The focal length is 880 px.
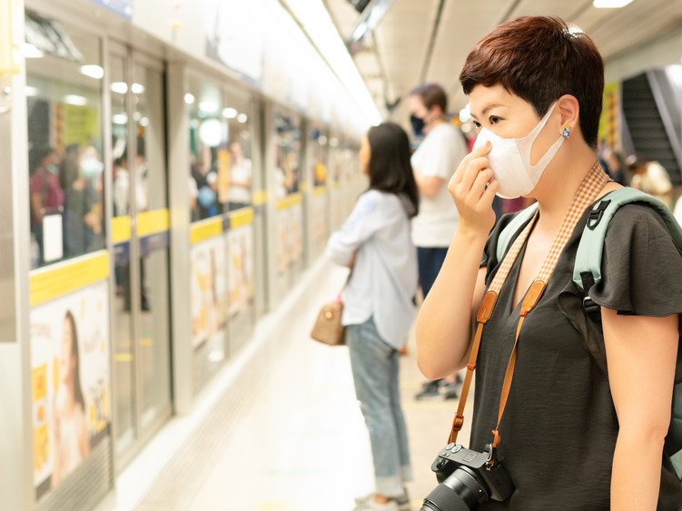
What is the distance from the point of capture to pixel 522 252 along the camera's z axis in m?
1.45

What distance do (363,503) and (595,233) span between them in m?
2.65

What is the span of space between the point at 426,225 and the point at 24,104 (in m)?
2.93

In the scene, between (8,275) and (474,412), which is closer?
(474,412)

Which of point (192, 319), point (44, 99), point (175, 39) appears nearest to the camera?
point (44, 99)

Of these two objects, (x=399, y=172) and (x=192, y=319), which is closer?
(x=399, y=172)

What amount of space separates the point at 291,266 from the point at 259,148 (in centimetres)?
222

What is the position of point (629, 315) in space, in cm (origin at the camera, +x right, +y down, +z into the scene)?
(40, 8, 121)

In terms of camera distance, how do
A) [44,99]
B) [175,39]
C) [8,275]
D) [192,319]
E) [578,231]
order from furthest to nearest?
1. [192,319]
2. [175,39]
3. [44,99]
4. [8,275]
5. [578,231]

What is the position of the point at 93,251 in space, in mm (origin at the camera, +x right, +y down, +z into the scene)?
(-1012, -15, 3608)

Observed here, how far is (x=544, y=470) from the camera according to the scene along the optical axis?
1315mm

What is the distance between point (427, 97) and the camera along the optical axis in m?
4.95

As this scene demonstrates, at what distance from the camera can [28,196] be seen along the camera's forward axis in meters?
2.73

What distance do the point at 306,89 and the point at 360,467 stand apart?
22.8 ft

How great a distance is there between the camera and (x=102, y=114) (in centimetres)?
364

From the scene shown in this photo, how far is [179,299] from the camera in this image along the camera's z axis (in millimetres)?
5141

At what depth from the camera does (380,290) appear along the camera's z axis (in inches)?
140

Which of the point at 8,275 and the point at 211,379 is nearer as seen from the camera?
the point at 8,275

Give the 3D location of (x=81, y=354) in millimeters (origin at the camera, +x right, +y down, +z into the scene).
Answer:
(-1020, 389, 3459)

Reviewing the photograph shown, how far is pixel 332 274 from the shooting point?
12937 mm

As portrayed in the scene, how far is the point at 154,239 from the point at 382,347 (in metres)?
1.83

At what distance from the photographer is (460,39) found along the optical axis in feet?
33.7

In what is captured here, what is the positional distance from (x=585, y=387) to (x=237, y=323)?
226 inches
